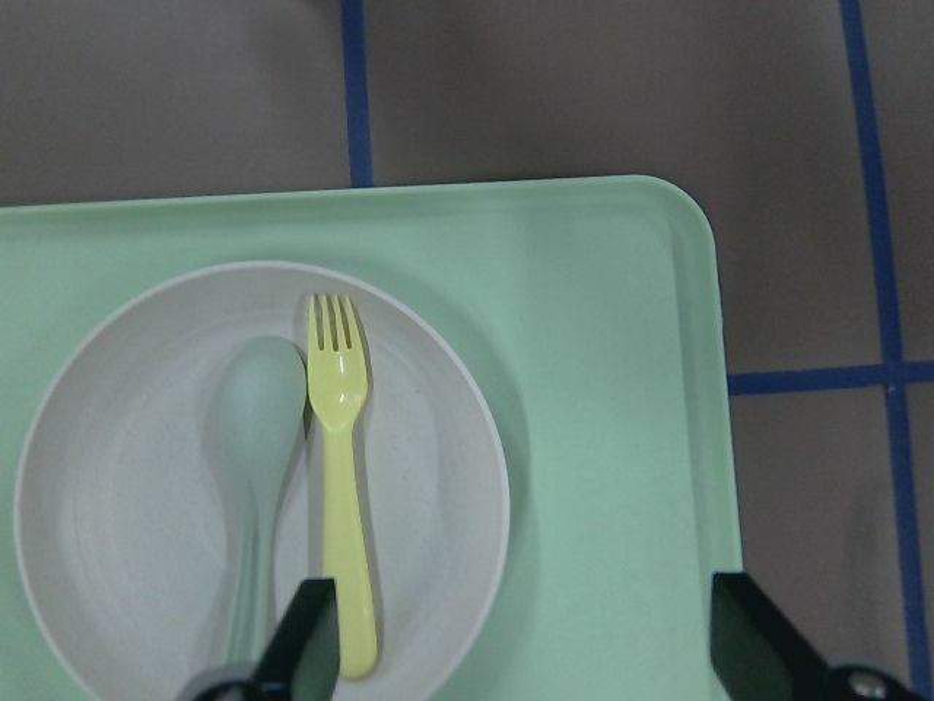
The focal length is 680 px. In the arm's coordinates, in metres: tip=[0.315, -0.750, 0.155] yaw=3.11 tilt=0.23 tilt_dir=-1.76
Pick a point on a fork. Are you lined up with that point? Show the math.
Fork: at (346, 511)
Going straight down, the gripper lands at: (492, 528)
Offset right in the picture ≈ -0.061 m
Offset up in the picture ≈ 0.006 m
Picture right, in the arm's axes = (cos(yaw), sin(yaw)) = (cos(3.11), sin(3.11)) = (-1.000, 0.032)
Picture up, in the arm's axes = (-sin(yaw), cos(yaw)) = (-0.032, -1.000)
Move = offset right * picture right + offset up * picture up = -0.061 * (-1.000, 0.032) + 0.006 * (-0.032, -1.000) = (0.061, -0.008) m
Target = tip + move = (0.315, -0.750) + (0.061, -0.008) = (0.376, -0.758) m
Length of the move = sqrt(0.061^2 + (-0.008)^2) = 0.062 m
Lined up (within 0.02 m)? 0.062 >= 0.02, so no
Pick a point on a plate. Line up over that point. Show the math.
Plate: at (440, 484)
Going straight down, the gripper lands at: (492, 528)
Offset right in the picture ≈ -0.022 m
Offset up in the picture ≈ 0.017 m
Picture right, in the arm's axes = (cos(yaw), sin(yaw)) = (cos(3.11), sin(3.11)) = (-1.000, 0.032)
Picture up, in the arm's axes = (-sin(yaw), cos(yaw)) = (-0.032, -1.000)
Move = offset right * picture right + offset up * picture up = -0.022 * (-1.000, 0.032) + 0.017 * (-0.032, -1.000) = (0.021, -0.018) m
Target = tip + move = (0.315, -0.750) + (0.021, -0.018) = (0.336, -0.768) m
Length of the move = sqrt(0.021^2 + (-0.018)^2) = 0.028 m
Lined up before moving (within 0.02 m)? 0.028 >= 0.02, so no
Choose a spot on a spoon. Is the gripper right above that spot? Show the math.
Spoon: at (256, 440)
Going straight down, the gripper lands at: (492, 528)
Offset right in the picture ≈ -0.097 m
Offset up in the picture ≈ 0.037 m
Picture right, in the arm's axes = (cos(yaw), sin(yaw)) = (cos(3.11), sin(3.11)) = (-1.000, 0.032)
Picture up, in the arm's axes = (-sin(yaw), cos(yaw)) = (-0.032, -1.000)
Move = offset right * picture right + offset up * picture up = -0.097 * (-1.000, 0.032) + 0.037 * (-0.032, -1.000) = (0.096, -0.040) m
Target = tip + move = (0.315, -0.750) + (0.096, -0.040) = (0.411, -0.790) m
Length of the move = sqrt(0.096^2 + (-0.040)^2) = 0.104 m
Lined up (within 0.02 m)? 0.104 >= 0.02, so no
